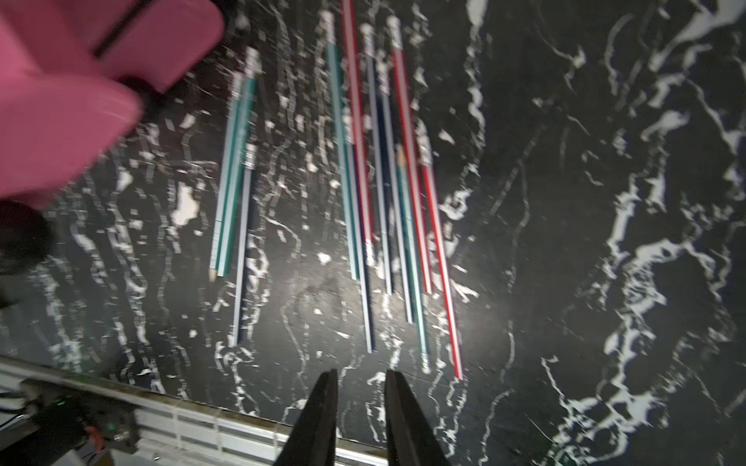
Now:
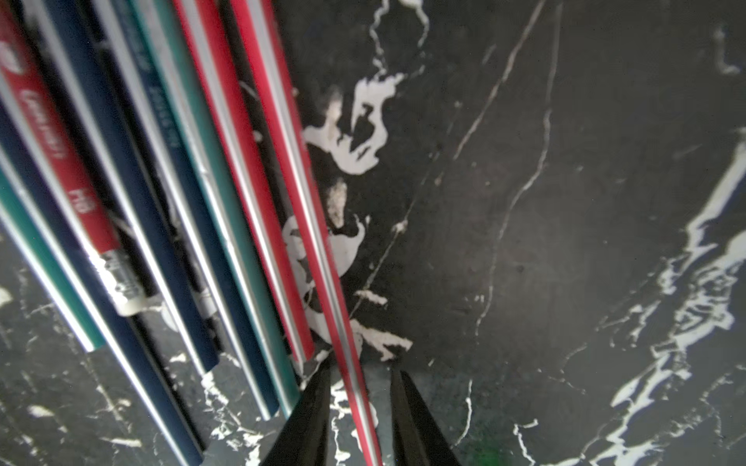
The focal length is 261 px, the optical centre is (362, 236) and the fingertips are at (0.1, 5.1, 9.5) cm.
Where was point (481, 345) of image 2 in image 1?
[513, 299]
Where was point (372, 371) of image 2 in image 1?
[458, 308]
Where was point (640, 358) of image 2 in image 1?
[612, 318]
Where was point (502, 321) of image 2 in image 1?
[522, 287]
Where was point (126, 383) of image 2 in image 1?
[356, 300]
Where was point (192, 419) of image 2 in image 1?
[373, 325]
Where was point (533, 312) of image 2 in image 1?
[537, 283]
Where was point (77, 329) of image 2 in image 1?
[352, 269]
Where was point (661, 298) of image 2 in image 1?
[609, 280]
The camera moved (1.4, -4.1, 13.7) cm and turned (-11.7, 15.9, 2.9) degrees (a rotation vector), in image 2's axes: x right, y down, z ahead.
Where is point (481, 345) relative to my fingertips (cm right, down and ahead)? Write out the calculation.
Same point in image 1: (513, 299)
Lens distortion: small
With the camera's turn undone = (513, 299) rotated by (11.7, -15.9, -2.9) degrees = (427, 236)
Parallax in y = 236 - 345 = -109 px
Pixels from centre = 236 - 236 = 0 px
Depth = (focal length × move down - pixels from centre × move ahead) / parallax = (261 × (-4.1) - 0 × 13.7) / (-109) = (-1070.1 - 0) / (-109) = -1070.1 / (-109) = 9.8 cm
Right of the camera ≈ 4.5 cm
Down from the camera ≈ 3.8 cm
From the fingertips = (right, down, depth) - fingertips = (4.5, 3.8, 9.8) - (0.1, 5.1, 9.5) = (4.4, -1.3, 0.3) cm
Between the fingers? maybe
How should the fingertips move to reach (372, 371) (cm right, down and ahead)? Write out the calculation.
Same point in image 1: (458, 308)
Lens distortion: small
With the camera's turn undone = (458, 308) rotated by (11.7, -15.9, -2.9) degrees = (382, 247)
Parallax in y = 247 - 371 = -124 px
Pixels from centre = 247 - 236 = 11 px
Depth = (focal length × move down - pixels from centre × move ahead) / parallax = (261 × (-4.1) - 11 × 13.7) / (-124) = (-1070.1 - 150.7) / (-124) = -1220.8 / (-124) = 9.8 cm
Right of the camera ≈ 0.4 cm
Down from the camera ≈ 4.8 cm
From the fingertips = (right, down, depth) - fingertips = (0.4, 4.8, 9.8) - (0.1, 5.1, 9.5) = (0.3, -0.3, 0.3) cm
Between the fingers? yes
